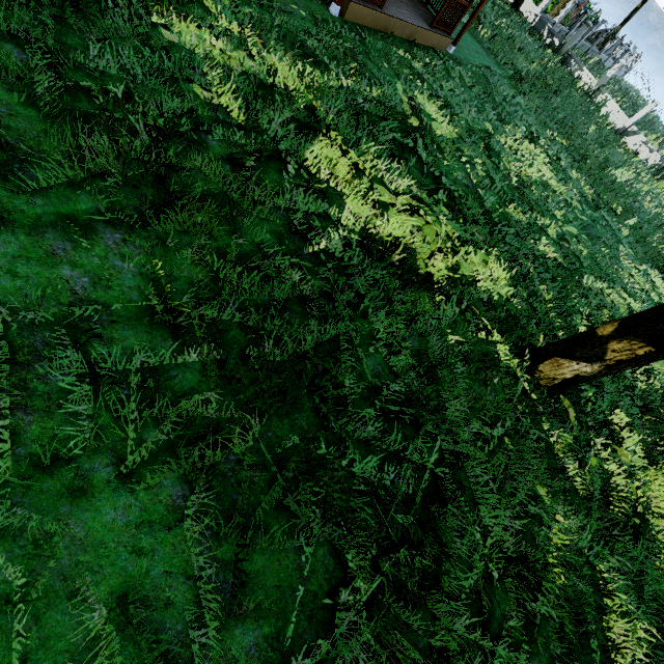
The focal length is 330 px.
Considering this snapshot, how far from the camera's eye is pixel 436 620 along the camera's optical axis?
3326 mm

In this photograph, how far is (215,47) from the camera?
5.56 metres

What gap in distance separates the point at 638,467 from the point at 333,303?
6.51m

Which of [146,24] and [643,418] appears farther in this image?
[643,418]

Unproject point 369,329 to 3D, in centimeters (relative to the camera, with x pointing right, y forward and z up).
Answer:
(52, 454, 4)

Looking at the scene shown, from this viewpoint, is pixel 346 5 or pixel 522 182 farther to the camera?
pixel 522 182

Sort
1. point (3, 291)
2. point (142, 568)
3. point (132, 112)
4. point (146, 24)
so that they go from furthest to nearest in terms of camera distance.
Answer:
point (146, 24), point (132, 112), point (3, 291), point (142, 568)

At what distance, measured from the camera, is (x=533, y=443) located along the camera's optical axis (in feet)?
16.9

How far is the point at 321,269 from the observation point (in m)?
4.58

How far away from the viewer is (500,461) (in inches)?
179

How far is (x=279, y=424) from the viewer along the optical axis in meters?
3.41

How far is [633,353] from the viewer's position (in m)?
4.93

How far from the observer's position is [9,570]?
2.15m

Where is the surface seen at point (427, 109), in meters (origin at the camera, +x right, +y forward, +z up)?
(2.50, 8.65, 5.80)

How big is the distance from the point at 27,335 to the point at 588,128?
2365 centimetres

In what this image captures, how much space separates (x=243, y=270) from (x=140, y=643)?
132 inches

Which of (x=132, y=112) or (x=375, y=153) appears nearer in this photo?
(x=132, y=112)

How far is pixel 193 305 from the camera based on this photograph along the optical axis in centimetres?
351

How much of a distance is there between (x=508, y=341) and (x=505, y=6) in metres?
26.1

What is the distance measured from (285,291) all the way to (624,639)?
6266 mm

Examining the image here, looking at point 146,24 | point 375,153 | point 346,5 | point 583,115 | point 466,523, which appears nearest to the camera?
point 466,523

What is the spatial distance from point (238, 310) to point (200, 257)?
75cm

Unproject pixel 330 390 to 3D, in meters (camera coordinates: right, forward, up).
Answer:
(-0.02, 3.86, -0.68)
